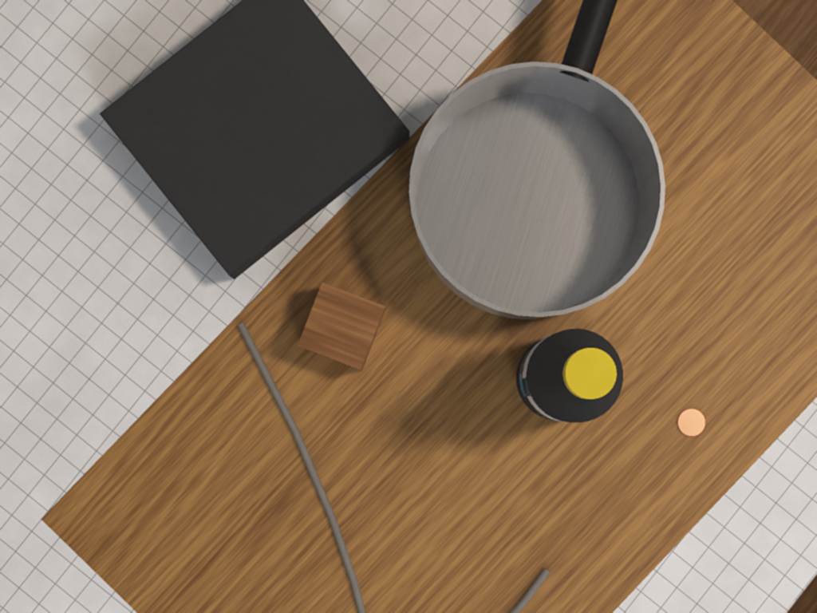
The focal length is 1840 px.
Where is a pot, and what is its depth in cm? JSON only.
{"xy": [538, 183], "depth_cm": 131.0}
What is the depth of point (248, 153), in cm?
127.2
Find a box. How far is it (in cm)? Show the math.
Location: (255, 128)
Opposite edges: (166, 196), (346, 53)
Size in the image = sqrt((346 - 166)^2 + (196 - 53)^2) = 230 px
Real size ≈ 15.9 cm
Distance from the camera = focal length * real size / size in the image = 1840 * 15.9 / 230 = 127.2 cm
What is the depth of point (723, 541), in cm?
130.2
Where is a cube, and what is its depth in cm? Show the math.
Location: (341, 326)
Opposite edges: (309, 314), (374, 338)
Size in the image = sqrt((374 - 309)^2 + (338 - 314)^2) = 69 px
Real size ≈ 4.8 cm
Distance from the camera = focal length * real size / size in the image = 1840 * 4.8 / 69 = 128.0 cm
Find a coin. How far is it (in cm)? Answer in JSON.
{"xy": [691, 422], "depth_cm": 130.4}
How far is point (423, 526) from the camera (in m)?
1.302
